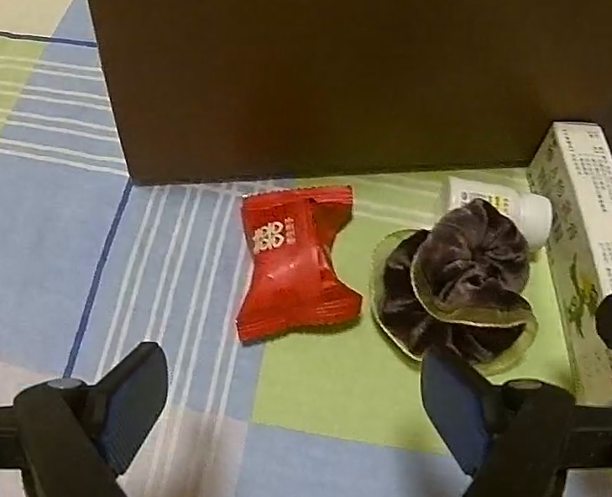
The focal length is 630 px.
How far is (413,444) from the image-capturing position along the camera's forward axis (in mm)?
228

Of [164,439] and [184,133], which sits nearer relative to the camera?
[164,439]

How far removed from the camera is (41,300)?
241 millimetres

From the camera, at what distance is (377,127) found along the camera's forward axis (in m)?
0.253

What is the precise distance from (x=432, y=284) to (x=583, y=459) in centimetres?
14.2

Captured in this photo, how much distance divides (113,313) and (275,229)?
0.241 ft

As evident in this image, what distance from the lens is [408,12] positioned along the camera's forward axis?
0.196 meters

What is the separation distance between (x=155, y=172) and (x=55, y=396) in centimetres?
18.0

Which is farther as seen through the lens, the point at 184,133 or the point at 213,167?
the point at 213,167

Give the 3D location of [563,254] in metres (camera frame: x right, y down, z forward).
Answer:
(0.111, 0.004, 0.255)

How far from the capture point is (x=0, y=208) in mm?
259

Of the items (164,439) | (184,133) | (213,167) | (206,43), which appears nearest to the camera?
(206,43)

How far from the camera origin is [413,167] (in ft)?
0.942

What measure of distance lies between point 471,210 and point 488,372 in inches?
2.58

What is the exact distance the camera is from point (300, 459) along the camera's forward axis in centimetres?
22.2

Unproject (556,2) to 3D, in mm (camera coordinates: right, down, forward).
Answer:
(89, -86, 196)

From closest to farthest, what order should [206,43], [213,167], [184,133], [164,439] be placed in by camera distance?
[206,43], [164,439], [184,133], [213,167]

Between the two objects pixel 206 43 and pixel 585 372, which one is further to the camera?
pixel 585 372

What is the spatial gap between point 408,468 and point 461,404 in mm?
122

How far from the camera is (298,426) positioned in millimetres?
228

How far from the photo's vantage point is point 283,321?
235 mm

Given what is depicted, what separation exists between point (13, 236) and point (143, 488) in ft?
0.402

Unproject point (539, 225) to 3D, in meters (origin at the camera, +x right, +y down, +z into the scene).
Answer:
(0.099, -0.009, 0.253)
